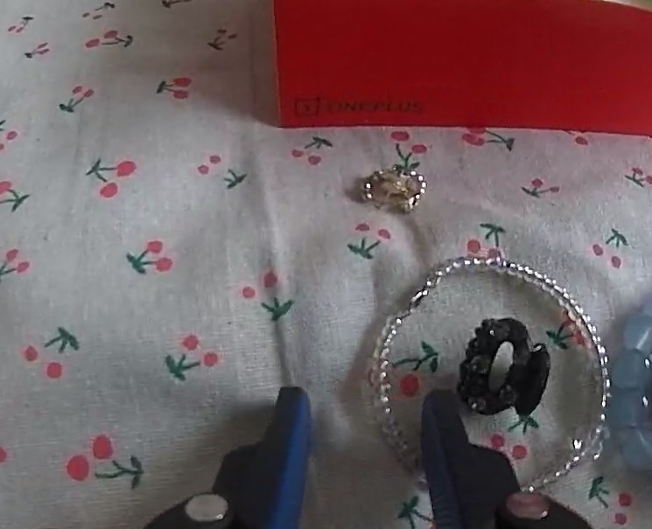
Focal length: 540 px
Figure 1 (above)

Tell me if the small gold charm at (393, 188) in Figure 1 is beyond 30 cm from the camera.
No.

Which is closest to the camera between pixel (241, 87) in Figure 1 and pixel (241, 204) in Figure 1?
Pixel (241, 204) in Figure 1.

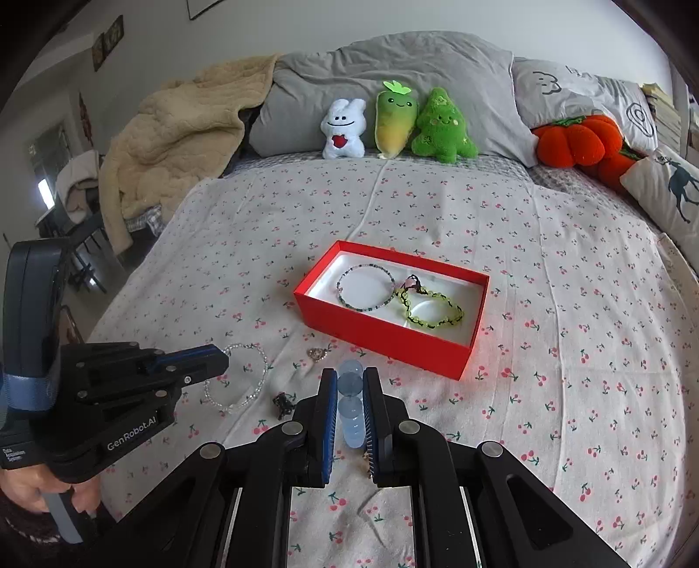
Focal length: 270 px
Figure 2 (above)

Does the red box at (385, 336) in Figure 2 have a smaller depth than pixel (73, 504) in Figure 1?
No.

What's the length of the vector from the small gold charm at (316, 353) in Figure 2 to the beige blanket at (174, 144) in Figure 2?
About 100.3 cm.

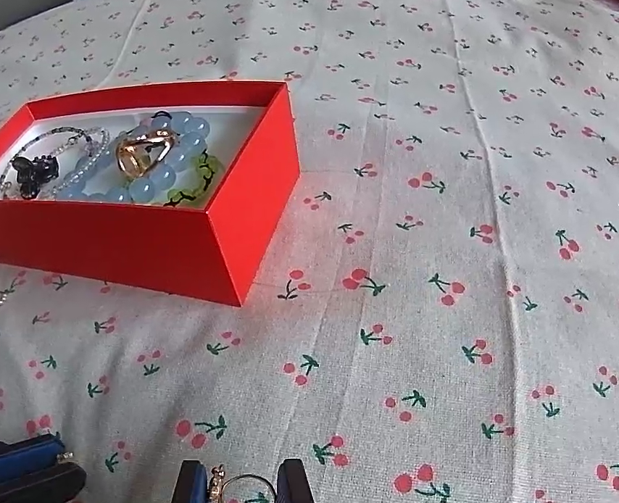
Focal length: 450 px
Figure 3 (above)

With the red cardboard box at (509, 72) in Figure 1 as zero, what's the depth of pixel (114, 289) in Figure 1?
About -2.1 cm.

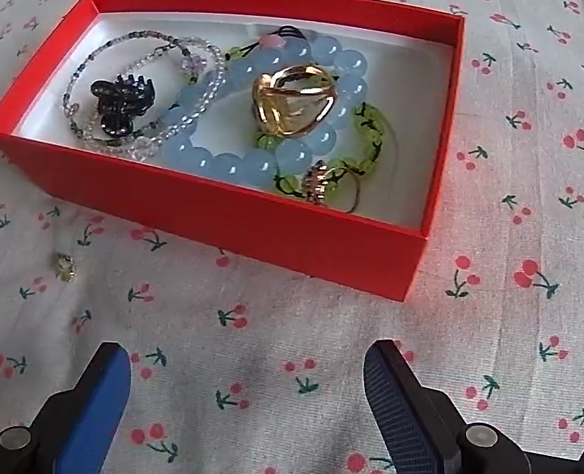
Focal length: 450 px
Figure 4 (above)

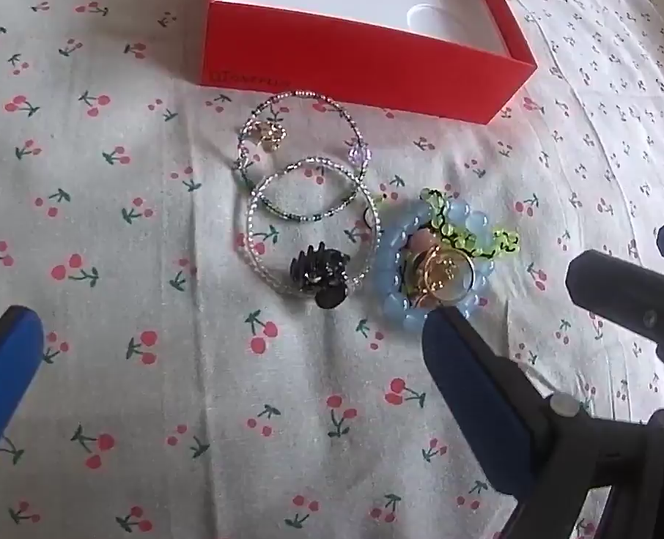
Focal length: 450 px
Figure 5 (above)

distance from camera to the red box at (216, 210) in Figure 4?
About 13.9 cm.

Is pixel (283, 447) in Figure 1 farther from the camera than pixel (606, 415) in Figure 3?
No.

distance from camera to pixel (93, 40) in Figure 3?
About 39.4 cm.

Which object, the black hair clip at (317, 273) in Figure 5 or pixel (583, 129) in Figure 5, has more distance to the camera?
Pixel (583, 129) in Figure 5.

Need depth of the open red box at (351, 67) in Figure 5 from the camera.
About 20.5 cm.

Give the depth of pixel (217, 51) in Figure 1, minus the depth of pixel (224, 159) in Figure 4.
3.9 cm.

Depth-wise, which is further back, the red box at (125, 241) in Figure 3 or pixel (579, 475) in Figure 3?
The red box at (125, 241) in Figure 3.

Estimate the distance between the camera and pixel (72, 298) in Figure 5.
About 15.1 cm.

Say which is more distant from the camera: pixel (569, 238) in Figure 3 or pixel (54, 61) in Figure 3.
Pixel (54, 61) in Figure 3.

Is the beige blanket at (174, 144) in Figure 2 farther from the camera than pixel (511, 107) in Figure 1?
Yes.

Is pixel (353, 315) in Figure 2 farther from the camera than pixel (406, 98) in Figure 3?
No.

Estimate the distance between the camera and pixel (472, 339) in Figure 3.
About 16.3 cm.

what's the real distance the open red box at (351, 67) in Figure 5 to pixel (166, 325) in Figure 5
About 14.7 cm.

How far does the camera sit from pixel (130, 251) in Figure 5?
About 16.4 cm.

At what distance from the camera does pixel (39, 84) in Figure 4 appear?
About 17.2 cm.

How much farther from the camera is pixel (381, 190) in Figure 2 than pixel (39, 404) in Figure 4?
29.8 cm.

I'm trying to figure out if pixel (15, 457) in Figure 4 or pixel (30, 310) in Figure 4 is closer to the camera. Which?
Pixel (15, 457) in Figure 4.

